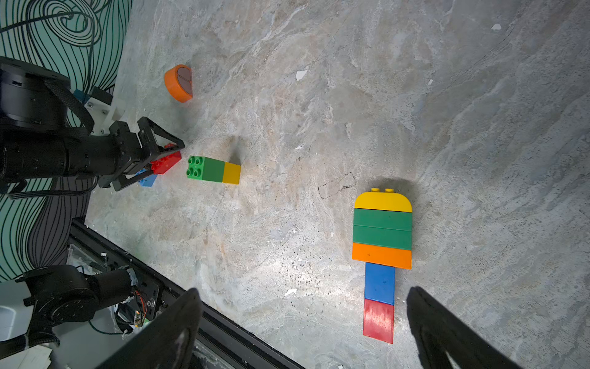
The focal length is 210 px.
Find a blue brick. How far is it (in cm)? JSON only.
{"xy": [379, 274], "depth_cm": 23.8}
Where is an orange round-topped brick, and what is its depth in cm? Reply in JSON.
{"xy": [177, 77], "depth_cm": 41.0}
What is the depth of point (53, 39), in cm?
49.7
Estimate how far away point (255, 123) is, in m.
0.364
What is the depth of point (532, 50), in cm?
22.8
